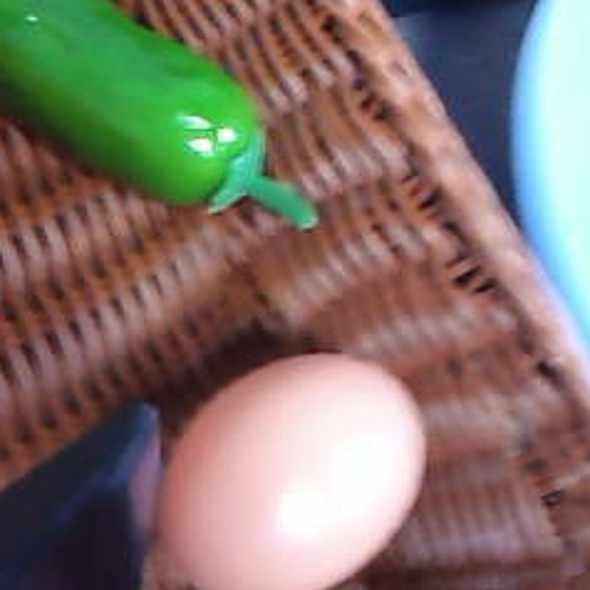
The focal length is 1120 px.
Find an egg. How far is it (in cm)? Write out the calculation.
Pixel: (293, 477)
Endpoints: (190, 578), (394, 375)
Size in pixels = √((394 − 190)² + (578 − 375)²) = 288 px
Physical size ≈ 5.7 cm
Distance from the camera = focal length × physical size ÷ size in pixels = 1120 × 5.7 ÷ 288 = 22.2 cm
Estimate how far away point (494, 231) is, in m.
0.243
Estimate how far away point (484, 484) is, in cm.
25.1
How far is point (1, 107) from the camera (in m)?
0.238
